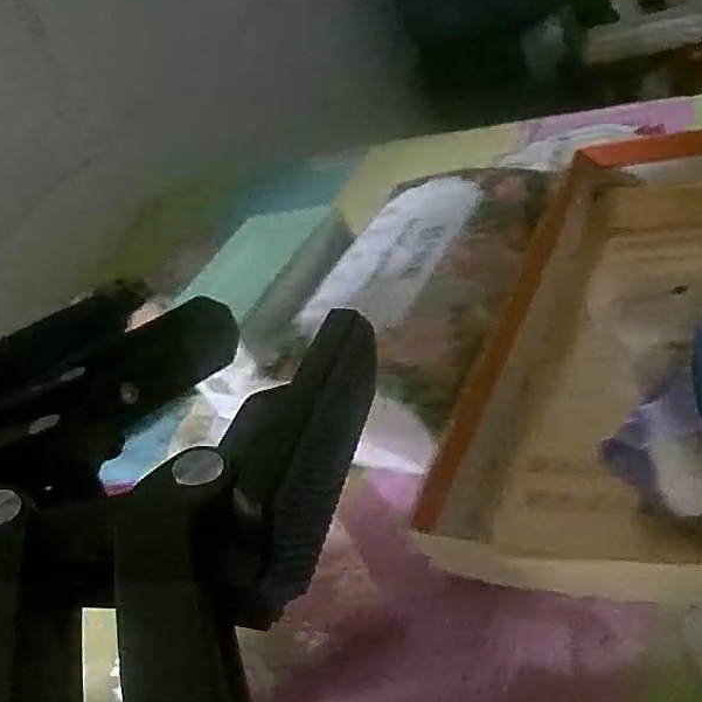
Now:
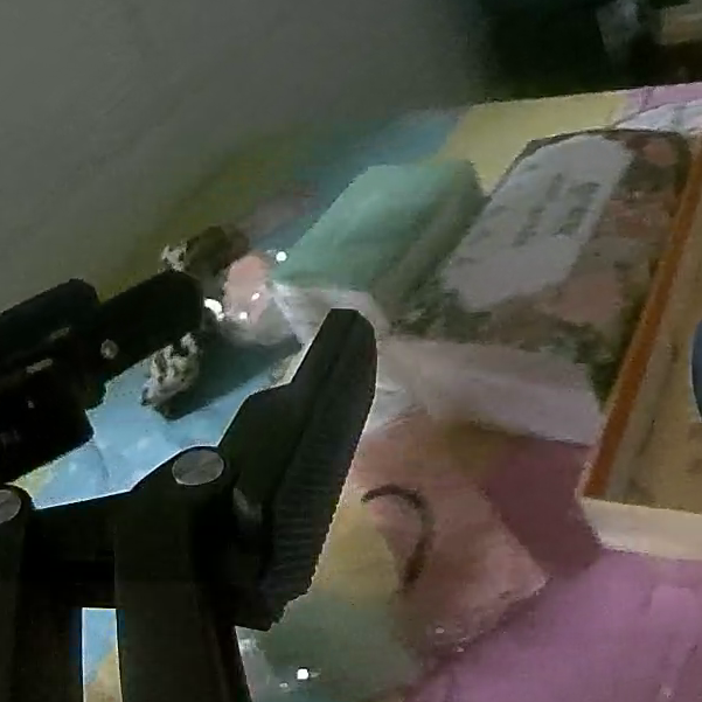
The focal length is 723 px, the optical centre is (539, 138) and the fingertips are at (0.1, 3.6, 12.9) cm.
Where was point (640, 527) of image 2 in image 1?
[474, 557]
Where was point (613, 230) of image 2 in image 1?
[451, 272]
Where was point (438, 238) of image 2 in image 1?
[301, 284]
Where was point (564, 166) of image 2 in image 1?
[419, 210]
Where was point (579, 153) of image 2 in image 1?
[435, 196]
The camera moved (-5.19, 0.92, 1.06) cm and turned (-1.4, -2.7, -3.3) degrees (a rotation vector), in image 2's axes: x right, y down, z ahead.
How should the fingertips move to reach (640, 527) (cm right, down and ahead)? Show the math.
Same point in image 1: (474, 557)
Lens distortion: too large to triangulate
Depth ≈ 19.1 cm
Right of the camera ≈ 3.0 cm
Down from the camera ≈ 11.6 cm
Offset = (right, down, depth) - fingertips = (3.0, 11.6, 19.1) - (0.1, 3.6, 12.9) = (2.9, 8.0, 6.2) cm
Would the fingertips close on that exact spot? no
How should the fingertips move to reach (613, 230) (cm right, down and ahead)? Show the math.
Same point in image 1: (451, 272)
Lens distortion: small
Corrected for the turn = (451, 272) rotated by (1.4, 2.7, 3.3) degrees = (479, 249)
Disparity in x = 479 - 613 = -134 px
Pixels from centre = 479 - 539 = -60 px
Depth = (focal length * move right - pixels from centre * move ahead) / disparity = (723 * (-5.19) - (-60) * 1.06) / (-134) = (-3752.37 - (-63.6)) / (-134) = -3688.77 / (-134) = 27.5 cm
Right of the camera = (x - centre x) * depth / focal length = (613 - 539) * 27.5 / 723 = 2.8 cm
Down from the camera = (y - centre y) * depth / focal length = (230 - 138) * 27.5 / 723 = 3.5 cm
Offset = (right, down, depth) - fingertips = (2.8, 3.5, 27.5) - (0.1, 3.6, 12.9) = (2.7, -0.1, 14.6) cm
Would the fingertips close on that exact spot? no
